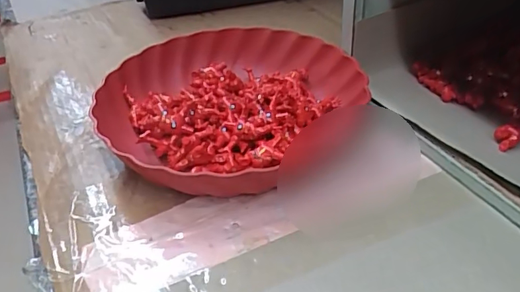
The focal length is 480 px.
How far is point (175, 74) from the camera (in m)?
0.445
